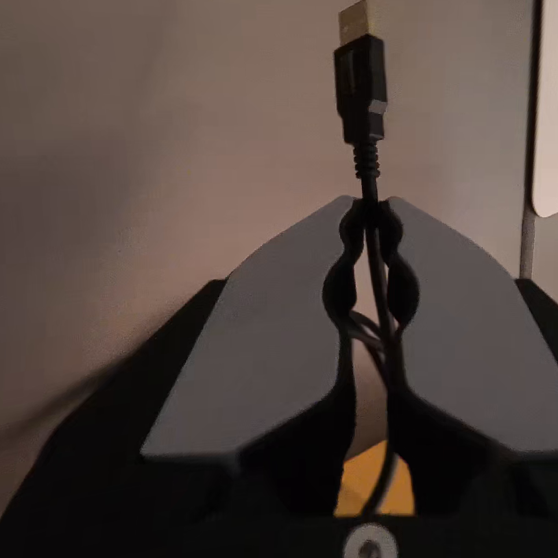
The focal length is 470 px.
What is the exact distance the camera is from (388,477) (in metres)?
0.241

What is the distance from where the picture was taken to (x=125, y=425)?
0.077 m

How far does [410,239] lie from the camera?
105mm

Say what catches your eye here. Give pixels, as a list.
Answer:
- black USB cable (369, 251)

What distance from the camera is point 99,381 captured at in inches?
8.25

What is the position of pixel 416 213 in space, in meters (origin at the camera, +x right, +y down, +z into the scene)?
(0.036, -0.017, 0.114)

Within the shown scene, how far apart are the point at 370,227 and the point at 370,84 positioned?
38mm

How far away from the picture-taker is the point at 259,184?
22.3 cm

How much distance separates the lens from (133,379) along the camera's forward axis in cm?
8.4

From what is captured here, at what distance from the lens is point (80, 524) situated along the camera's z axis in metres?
0.067

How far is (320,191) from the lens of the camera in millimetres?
242

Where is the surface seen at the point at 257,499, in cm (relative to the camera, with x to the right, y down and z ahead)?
(-0.1, 2.7, 6.3)
